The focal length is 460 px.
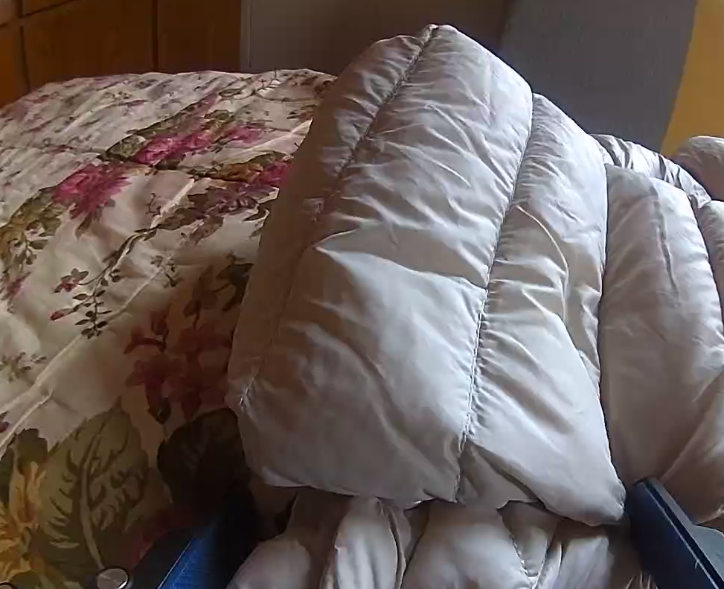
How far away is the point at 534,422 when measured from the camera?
0.245ft

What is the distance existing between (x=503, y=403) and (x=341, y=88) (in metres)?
0.09

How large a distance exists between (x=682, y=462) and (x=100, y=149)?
37.0 centimetres

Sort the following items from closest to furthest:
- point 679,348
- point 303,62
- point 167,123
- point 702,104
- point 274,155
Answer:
point 679,348, point 274,155, point 167,123, point 702,104, point 303,62

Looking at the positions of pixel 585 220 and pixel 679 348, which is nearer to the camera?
pixel 679 348

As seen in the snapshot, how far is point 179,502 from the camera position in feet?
0.34

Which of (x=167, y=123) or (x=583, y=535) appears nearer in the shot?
(x=583, y=535)

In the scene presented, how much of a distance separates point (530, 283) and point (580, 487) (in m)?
0.04

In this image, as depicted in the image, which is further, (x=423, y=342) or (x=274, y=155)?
(x=274, y=155)

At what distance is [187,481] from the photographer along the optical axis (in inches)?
4.28

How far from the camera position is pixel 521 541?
0.07 m

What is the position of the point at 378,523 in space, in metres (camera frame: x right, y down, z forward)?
(0.002, 0.040, 0.074)

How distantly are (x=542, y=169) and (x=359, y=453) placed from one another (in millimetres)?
90

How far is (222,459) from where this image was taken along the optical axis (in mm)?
114

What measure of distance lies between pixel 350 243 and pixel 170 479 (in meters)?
0.08

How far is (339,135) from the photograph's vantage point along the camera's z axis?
4.23 inches

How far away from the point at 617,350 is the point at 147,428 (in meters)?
0.13

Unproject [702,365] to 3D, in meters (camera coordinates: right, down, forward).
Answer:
(0.081, 0.015, 0.088)

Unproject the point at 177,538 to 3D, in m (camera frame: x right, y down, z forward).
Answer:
(-0.040, 0.047, 0.079)

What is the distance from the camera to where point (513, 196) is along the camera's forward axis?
109mm

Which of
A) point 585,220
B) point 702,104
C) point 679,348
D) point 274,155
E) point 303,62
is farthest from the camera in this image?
point 303,62

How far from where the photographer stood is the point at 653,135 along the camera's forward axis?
732 mm

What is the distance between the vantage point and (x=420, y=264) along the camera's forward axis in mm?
86
